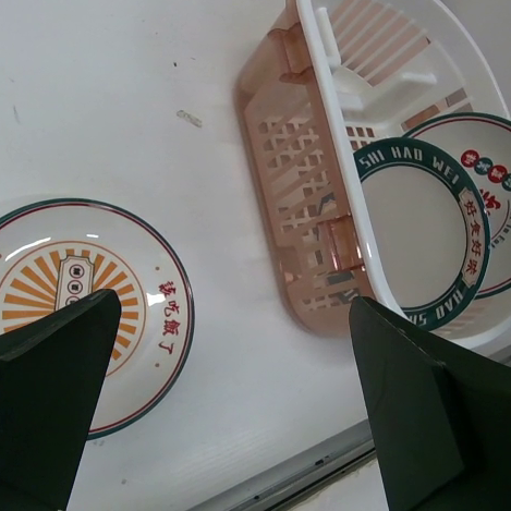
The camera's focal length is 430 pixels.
Q: Suppose the image is mirrored across its horizontal midline. Is the teal-rimmed plate at x=423, y=233 then right or left of centre?
1) right
2) left
A: 1)
Q: Which way, left or right, should the robot turn its wrist to bring the character plate at x=495, y=195 to the middle of the picture?
1) left
2) right
A: 2)
